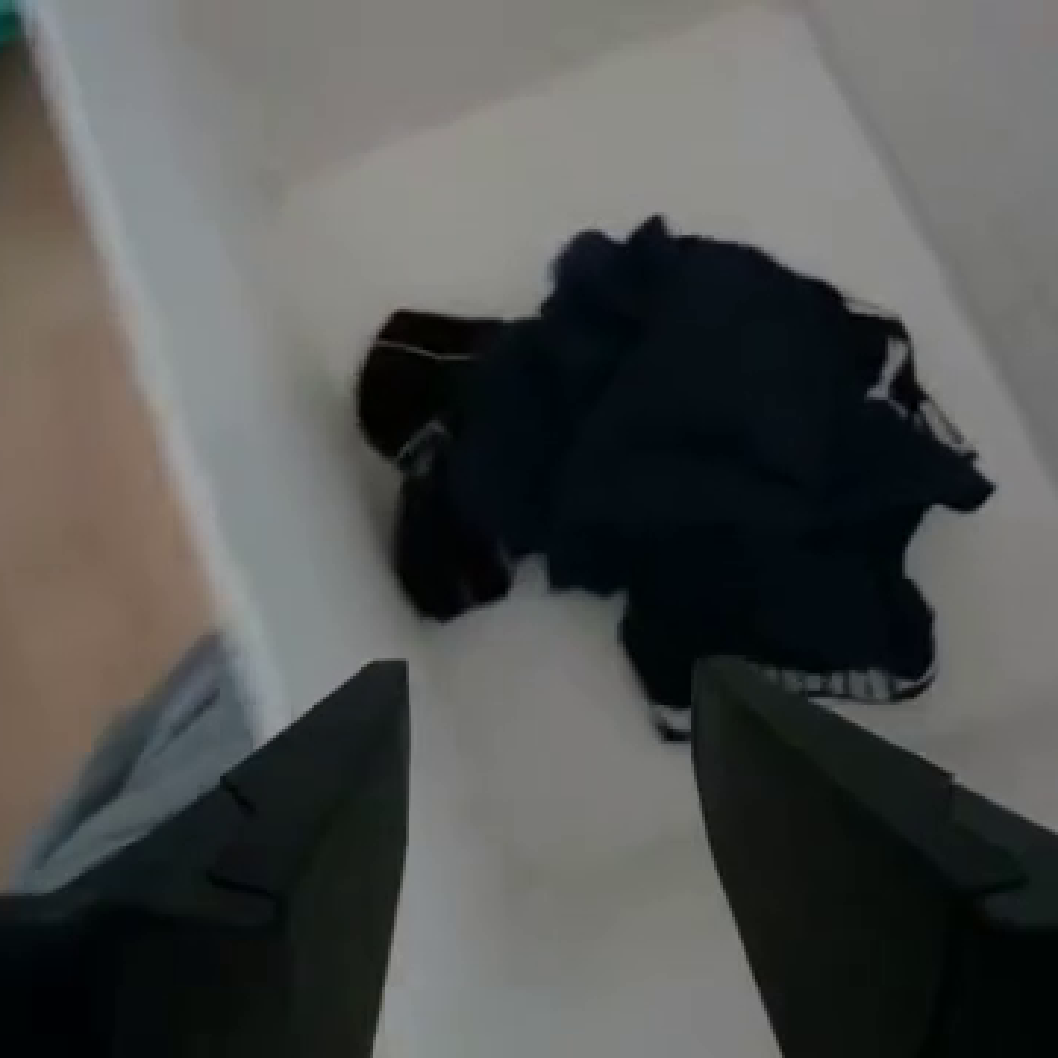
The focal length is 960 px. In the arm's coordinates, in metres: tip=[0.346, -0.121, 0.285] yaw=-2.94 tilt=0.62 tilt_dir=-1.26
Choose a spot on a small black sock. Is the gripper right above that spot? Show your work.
Small black sock: at (430, 398)
Where the gripper would land: (547, 760)
Offset right in the picture: about -0.044 m
Offset up in the picture: about 0.143 m
Picture right, in the arm's axes = (cos(yaw), sin(yaw)) = (cos(-2.94), sin(-2.94)) = (-0.980, -0.200)
Picture up, in the arm's axes = (-sin(yaw), cos(yaw)) = (0.200, -0.980)
Move = offset right * picture right + offset up * picture up = -0.044 * (-0.980, -0.200) + 0.143 * (0.200, -0.980) = (0.072, -0.131) m
Target = tip + move = (0.346, -0.121) + (0.072, -0.131) = (0.418, -0.252) m
Distance to move = sqrt(0.072^2 + (-0.131)^2) = 0.149 m
Lined up (within 0.02 m)? 0.149 >= 0.02, so no
